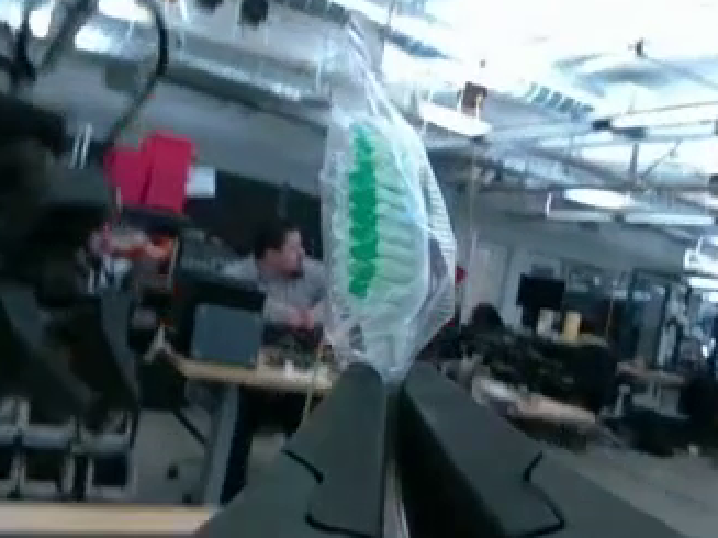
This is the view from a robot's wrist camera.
Could you tell me how far apart the spot at (282, 154) and the wrapped green-bristled toothbrush near (378, 220) really are? Measure in feet. 16.8
Which is closer to the camera if you compare the wrapped green-bristled toothbrush near (378, 220) and the spot at (282, 154)? wrapped green-bristled toothbrush near (378, 220)
Depth reading at the spot at (225, 499)? Measure in feet. 8.6
Can you tell how far the spot at (681, 479) is from the camera? Measure in feet. 16.0
Please identify which of the spot at (36, 460) and the spot at (209, 157) is nearest the camera. spot at (36, 460)
Let me know the depth of the spot at (659, 146). Measure in feet. 17.3
Give me the range from the camera to the spot at (712, 172). Measure in feet. 17.1
